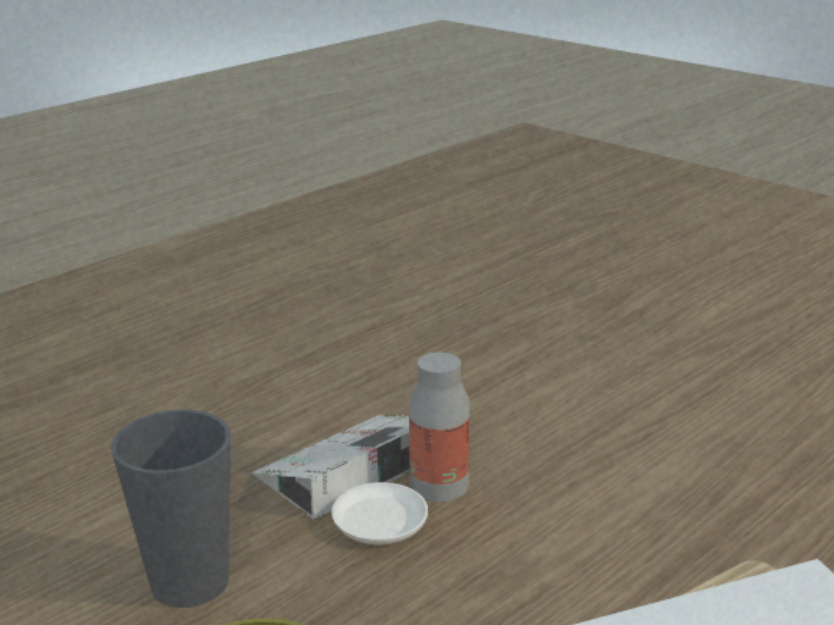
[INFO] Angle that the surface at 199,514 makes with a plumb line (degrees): 6 deg
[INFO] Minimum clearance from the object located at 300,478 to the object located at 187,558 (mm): 73 millimeters
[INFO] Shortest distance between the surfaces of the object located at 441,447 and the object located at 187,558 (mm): 144 millimeters
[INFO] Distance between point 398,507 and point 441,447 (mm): 55 millimeters
